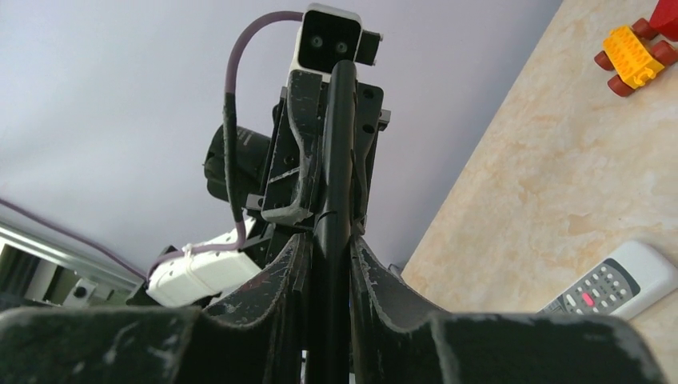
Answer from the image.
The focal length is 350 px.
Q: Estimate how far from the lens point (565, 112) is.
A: 0.501 m
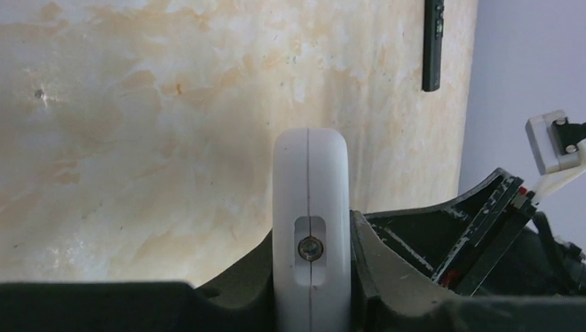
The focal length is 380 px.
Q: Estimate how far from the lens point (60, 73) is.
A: 0.133 m
